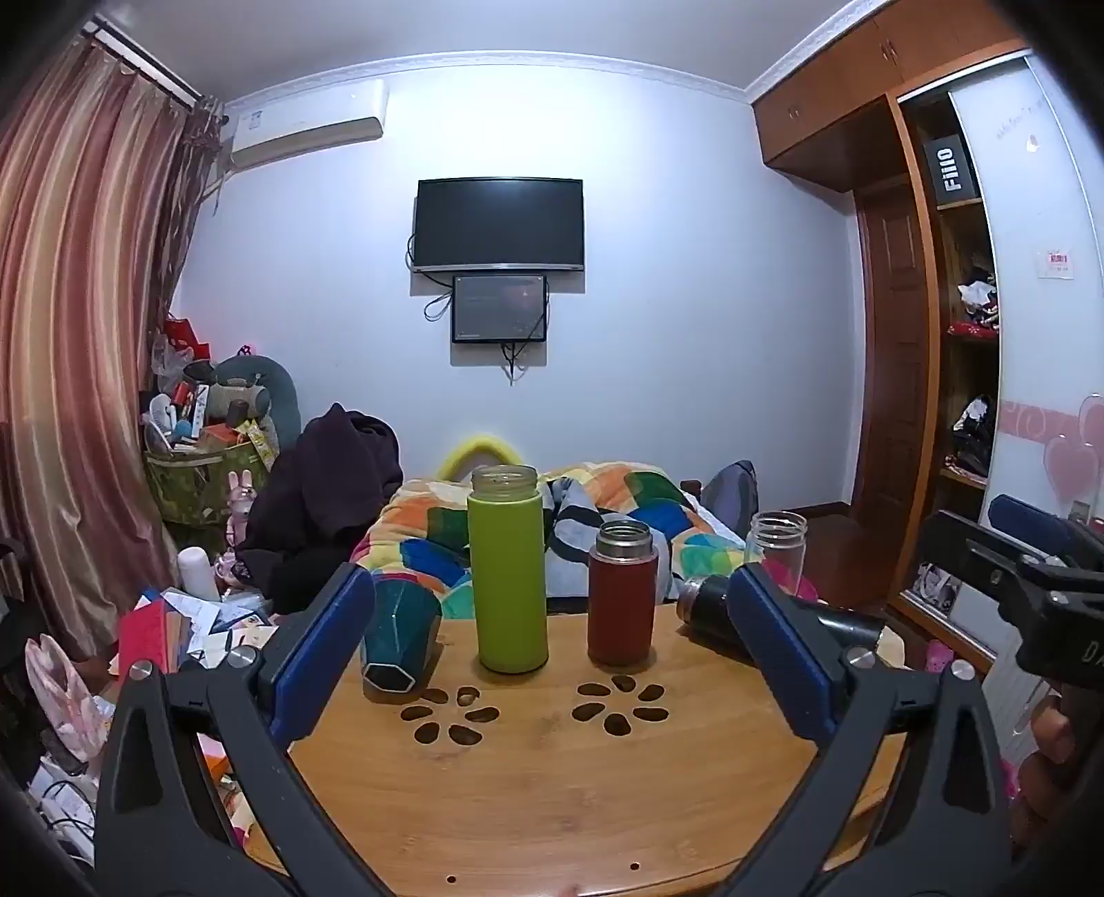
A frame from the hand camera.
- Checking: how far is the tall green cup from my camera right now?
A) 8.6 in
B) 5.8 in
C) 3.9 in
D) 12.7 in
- D
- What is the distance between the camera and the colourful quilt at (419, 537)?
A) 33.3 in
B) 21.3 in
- A
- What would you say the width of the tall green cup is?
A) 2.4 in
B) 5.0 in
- A
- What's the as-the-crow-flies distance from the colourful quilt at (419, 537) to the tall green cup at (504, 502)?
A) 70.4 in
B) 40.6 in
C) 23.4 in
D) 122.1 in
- C
